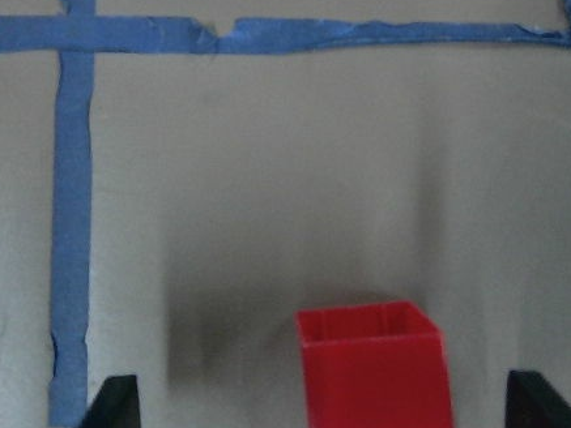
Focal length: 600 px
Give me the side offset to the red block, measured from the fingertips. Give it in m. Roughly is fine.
right 0.01 m
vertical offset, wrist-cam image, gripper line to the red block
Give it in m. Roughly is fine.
up 0.02 m
